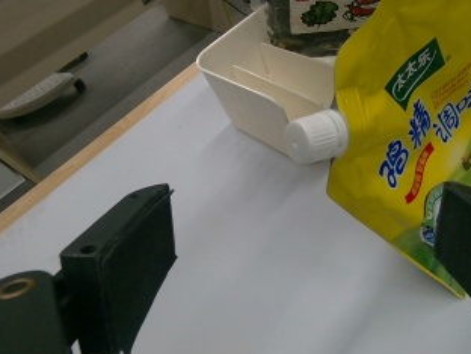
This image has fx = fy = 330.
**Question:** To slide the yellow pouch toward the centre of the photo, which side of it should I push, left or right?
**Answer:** right

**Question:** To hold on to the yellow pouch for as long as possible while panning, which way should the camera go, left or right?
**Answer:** right

